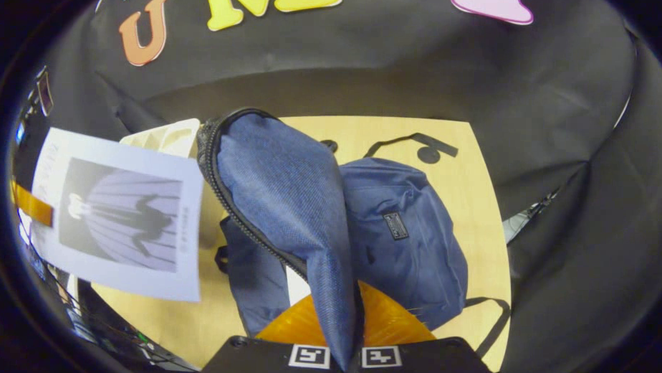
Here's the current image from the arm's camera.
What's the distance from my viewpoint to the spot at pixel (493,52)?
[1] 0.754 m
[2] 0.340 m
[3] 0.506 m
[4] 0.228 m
2
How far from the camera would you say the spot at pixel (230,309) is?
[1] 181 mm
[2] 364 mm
2
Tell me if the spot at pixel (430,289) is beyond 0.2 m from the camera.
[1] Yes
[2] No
1
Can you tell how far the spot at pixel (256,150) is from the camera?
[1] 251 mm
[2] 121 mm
2
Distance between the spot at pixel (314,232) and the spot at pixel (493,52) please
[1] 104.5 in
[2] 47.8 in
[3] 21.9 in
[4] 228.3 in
3
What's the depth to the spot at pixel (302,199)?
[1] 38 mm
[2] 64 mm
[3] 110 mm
3
